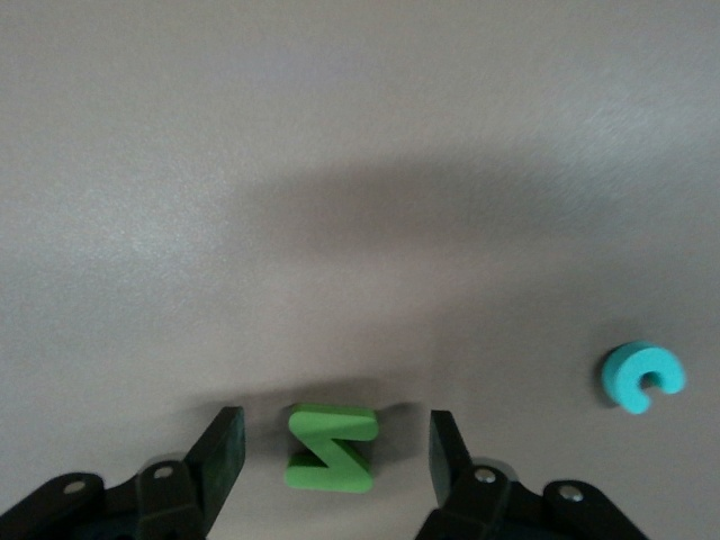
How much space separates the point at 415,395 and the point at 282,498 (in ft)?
0.21

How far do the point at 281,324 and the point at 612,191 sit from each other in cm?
12.7

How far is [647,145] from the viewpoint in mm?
152

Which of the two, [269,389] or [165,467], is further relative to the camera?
[269,389]

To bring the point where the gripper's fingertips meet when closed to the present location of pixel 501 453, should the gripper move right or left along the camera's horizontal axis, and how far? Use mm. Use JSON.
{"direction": "right", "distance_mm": 63}

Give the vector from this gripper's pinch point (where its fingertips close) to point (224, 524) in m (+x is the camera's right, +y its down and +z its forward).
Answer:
(-0.043, 0.033, 0.000)

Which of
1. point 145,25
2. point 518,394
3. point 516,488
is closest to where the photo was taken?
point 516,488

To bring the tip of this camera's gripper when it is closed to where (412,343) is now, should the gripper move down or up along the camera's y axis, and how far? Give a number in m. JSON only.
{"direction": "up", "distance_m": 0.037}

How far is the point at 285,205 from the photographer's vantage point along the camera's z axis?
5.87 inches

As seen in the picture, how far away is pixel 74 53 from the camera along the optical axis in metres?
0.14

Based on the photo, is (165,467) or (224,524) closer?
(165,467)

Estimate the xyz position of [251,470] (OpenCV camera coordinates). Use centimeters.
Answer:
(-4.2, 7.3, 16.2)

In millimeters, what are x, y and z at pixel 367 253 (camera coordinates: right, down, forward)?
(1, -7, 153)

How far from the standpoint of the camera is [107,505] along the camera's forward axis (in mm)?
109

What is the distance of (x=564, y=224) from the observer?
15.5 cm

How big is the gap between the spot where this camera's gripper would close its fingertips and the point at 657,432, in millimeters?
124

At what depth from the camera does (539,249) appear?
0.15 meters

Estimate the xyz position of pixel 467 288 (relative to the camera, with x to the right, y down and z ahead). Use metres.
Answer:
(0.037, 0.005, 0.156)

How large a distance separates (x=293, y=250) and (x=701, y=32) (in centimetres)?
15.8

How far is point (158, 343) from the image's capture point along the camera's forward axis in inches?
6.05

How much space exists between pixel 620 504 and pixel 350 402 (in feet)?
0.38

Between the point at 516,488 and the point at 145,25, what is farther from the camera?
the point at 145,25

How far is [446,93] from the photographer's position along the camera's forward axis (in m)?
0.15

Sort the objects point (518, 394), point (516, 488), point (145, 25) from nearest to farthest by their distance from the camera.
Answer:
1. point (516, 488)
2. point (145, 25)
3. point (518, 394)

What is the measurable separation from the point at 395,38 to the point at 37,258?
142 mm

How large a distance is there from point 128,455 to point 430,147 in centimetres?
15.5

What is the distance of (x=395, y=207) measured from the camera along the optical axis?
0.15 m
